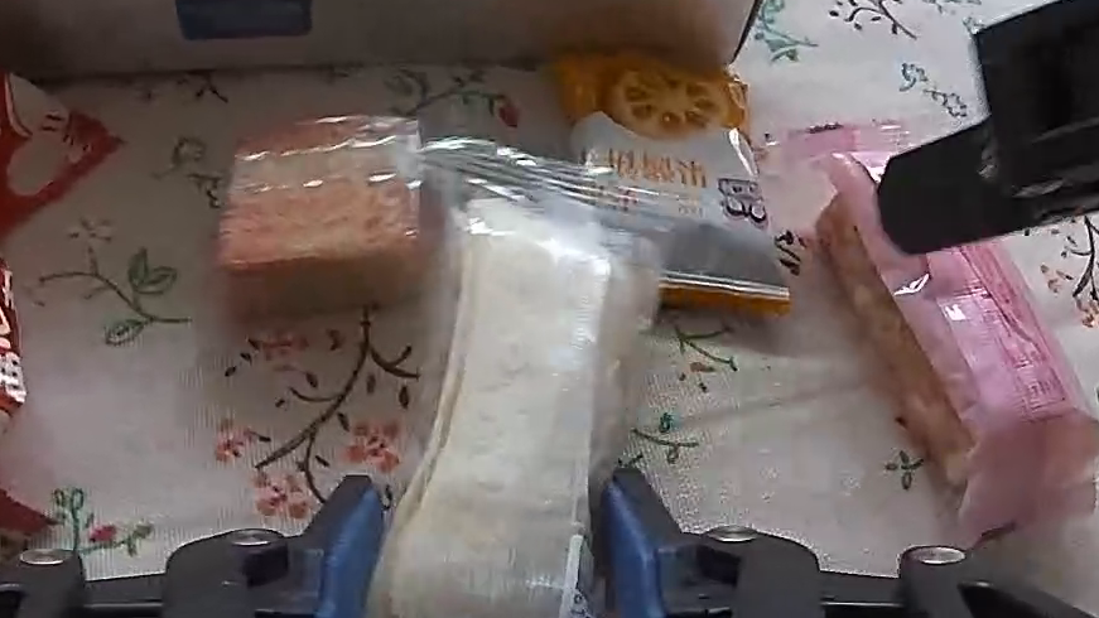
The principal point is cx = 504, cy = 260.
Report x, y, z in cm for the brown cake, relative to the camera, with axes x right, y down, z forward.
[-3.3, -1.1, 17.7]
